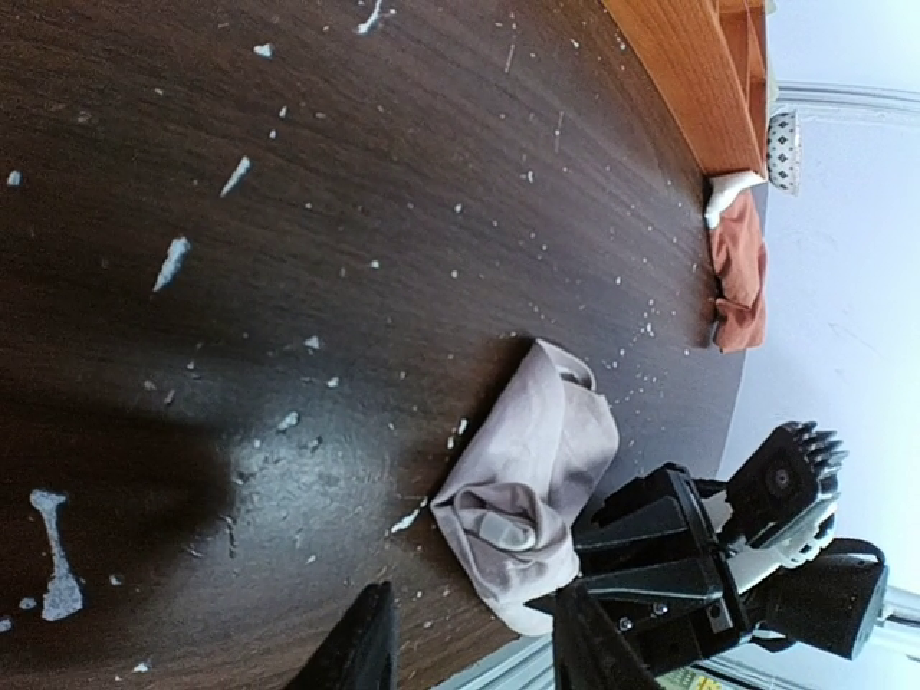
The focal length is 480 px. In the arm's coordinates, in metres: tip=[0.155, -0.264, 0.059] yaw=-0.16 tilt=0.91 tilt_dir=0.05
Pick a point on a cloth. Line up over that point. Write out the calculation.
Cloth: pixel (515, 492)
Spot straight below the gripper: (332, 516)
Error right in the picture ≈ 0.057 m
Error up in the picture ≈ -0.010 m (measured in the arm's xy plane; from this camera angle, the point appears above the landing spot)
Picture right, in the arm's axes = (cos(yaw), sin(yaw)) = (cos(-0.16), sin(-0.16)) = (0.987, -0.159)
Picture up, in the arm's axes = (-sin(yaw), cos(yaw)) = (0.159, 0.987)
Move = error right * picture right + error up * picture up = 0.057 * (0.987, -0.159) + (-0.010) * (0.159, 0.987) = (0.055, -0.019) m
Target = tip + move = (0.155, -0.264) + (0.055, -0.019) = (0.210, -0.283) m
Length of the move = sqrt(0.055^2 + (-0.019)^2) = 0.058 m
Lined up before the move (within 0.02 m)? 0.058 >= 0.02, so no
